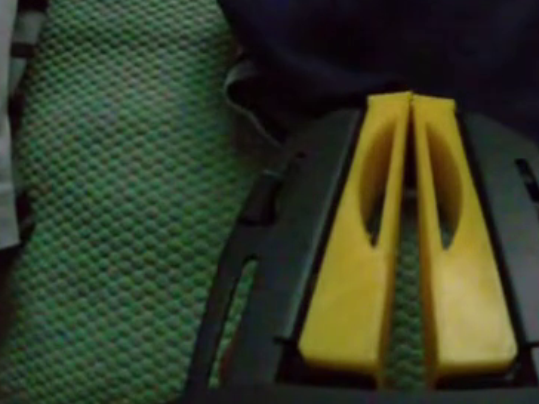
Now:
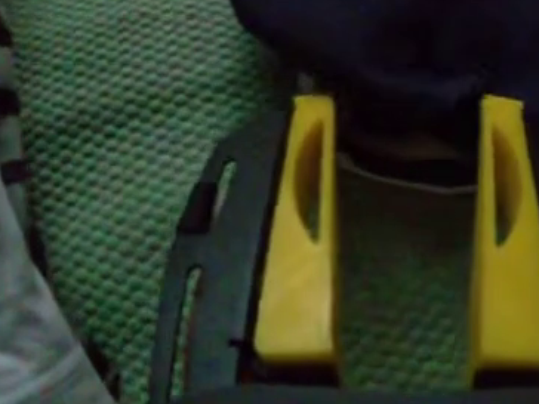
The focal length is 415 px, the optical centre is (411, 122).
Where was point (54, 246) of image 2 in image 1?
[32, 117]
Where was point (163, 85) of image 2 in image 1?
[155, 26]
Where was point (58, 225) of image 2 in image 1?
[41, 104]
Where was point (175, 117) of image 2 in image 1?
[154, 53]
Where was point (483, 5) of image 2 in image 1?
[434, 34]
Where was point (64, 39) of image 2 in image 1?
out of view
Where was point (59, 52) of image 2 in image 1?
out of view
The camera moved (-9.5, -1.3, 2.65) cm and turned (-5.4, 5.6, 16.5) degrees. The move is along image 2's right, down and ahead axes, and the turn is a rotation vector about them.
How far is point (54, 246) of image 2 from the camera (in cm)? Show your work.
Match in image 1: (32, 117)
Lens distortion: too large to triangulate
Estimated depth ≈ 19.7 cm
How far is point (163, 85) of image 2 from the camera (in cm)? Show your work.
Match in image 1: (155, 26)
Lens distortion: too large to triangulate
Estimated depth ≈ 25.4 cm
